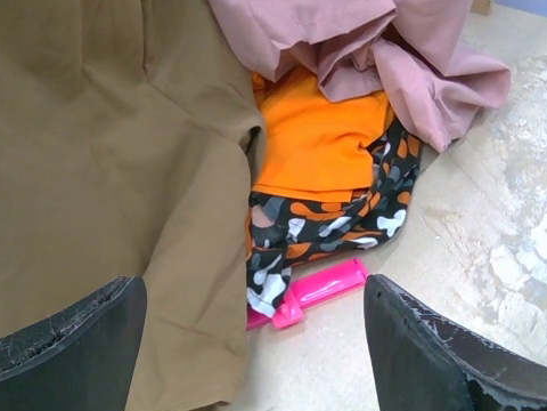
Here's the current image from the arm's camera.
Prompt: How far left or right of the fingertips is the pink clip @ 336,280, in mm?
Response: 57 mm to the right.

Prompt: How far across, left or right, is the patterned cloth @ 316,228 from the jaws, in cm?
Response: 4.1 cm to the right.

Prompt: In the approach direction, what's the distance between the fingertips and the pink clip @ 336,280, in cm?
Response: 15.2 cm.

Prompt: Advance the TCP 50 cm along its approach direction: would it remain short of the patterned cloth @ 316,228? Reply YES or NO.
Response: NO.

